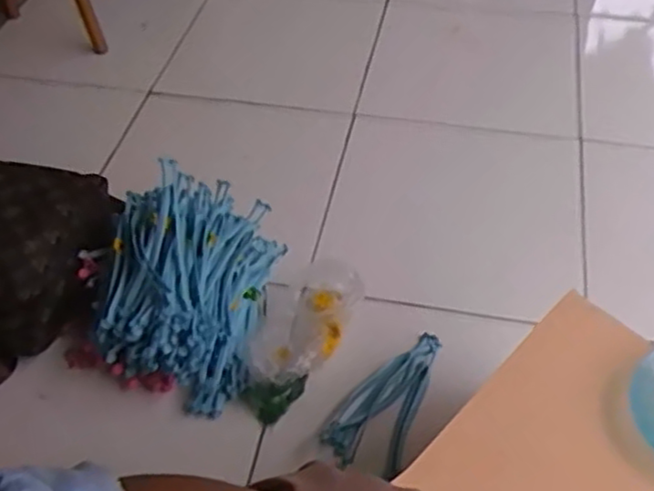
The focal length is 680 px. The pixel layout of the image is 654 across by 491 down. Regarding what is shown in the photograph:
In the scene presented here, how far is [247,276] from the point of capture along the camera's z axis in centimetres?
88.4

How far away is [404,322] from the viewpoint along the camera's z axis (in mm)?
916

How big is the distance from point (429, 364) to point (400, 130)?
422 millimetres

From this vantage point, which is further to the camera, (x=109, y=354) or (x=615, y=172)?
(x=615, y=172)

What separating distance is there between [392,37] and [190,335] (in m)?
0.780

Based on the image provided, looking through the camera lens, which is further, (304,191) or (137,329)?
(304,191)

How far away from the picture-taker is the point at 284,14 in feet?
4.367

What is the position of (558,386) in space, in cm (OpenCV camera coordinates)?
(20.2, 12.3, 59.2)

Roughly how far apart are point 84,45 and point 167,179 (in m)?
0.659

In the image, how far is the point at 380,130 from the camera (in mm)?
1139

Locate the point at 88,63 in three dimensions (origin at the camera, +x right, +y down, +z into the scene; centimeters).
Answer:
(-46.9, -35.8, 135.0)

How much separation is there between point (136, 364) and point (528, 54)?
3.132 ft

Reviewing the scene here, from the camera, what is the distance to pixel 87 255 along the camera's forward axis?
902 millimetres

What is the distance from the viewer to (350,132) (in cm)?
116.2

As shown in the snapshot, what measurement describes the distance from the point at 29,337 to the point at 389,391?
1.506ft

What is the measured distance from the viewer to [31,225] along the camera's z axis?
2.781 feet

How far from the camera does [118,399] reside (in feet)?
2.859

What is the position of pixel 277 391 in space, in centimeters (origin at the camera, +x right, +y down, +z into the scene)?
(-6.0, 17.7, 83.0)

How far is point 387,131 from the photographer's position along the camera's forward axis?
113.1cm

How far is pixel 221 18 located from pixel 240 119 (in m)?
0.323

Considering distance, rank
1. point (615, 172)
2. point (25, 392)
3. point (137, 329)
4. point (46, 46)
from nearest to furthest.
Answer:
1. point (137, 329)
2. point (25, 392)
3. point (615, 172)
4. point (46, 46)

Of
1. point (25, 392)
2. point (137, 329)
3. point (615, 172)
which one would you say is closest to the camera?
point (137, 329)

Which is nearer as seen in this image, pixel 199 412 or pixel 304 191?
pixel 199 412
